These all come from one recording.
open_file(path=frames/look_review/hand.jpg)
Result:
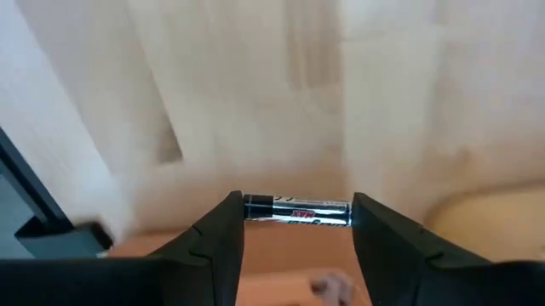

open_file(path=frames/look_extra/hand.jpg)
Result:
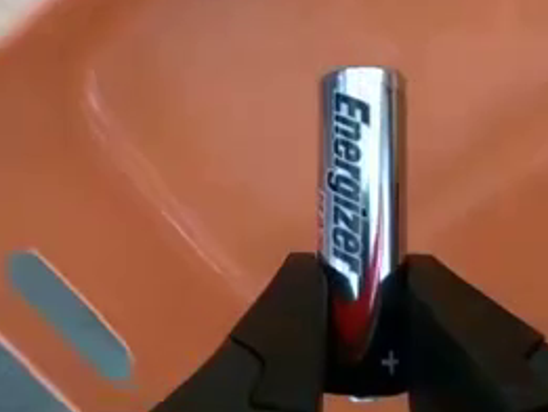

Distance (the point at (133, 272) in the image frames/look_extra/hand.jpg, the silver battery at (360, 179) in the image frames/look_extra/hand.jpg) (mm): 135
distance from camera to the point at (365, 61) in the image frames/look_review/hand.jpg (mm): 136
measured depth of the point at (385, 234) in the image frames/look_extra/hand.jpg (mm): 98
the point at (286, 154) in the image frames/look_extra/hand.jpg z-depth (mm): 221
